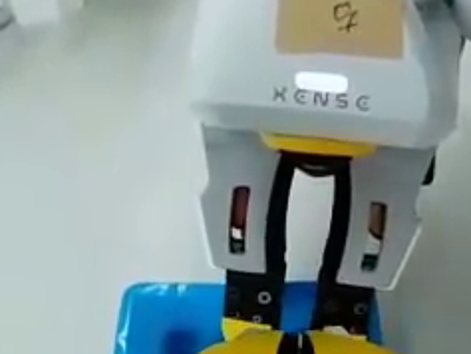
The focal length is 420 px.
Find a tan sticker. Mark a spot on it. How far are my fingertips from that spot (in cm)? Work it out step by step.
Where the fingertips would meet: pixel (305, 339), depth ≈ 11.6 cm
Tan sticker: pixel (326, 16), depth ≈ 8.2 cm
Ahead = object depth − fingertip depth = 8.2 − 11.6 = -3.4 cm
Right of the fingertips ≈ 0.3 cm
Down from the fingertips ≈ -8.4 cm
Distance = √(ahead² + right² + down²) = √((-3.4)² + 0.3² + (-8.4)²) = 9.1 cm
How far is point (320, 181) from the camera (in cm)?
30.1
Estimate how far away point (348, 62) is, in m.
0.08
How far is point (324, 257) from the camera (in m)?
0.16
